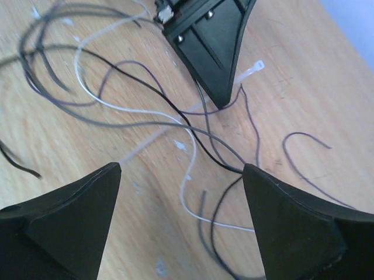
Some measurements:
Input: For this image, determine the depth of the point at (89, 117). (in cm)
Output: 22.1 centimetres.
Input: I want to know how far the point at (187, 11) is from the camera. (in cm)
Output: 17.2 centimetres.
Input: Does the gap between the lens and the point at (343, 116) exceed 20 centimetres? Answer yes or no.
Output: Yes.
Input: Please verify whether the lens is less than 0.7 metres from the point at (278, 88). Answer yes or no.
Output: Yes.
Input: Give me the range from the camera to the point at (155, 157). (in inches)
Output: 9.1 inches.
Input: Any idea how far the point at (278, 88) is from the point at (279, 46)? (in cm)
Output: 8.9 centimetres.
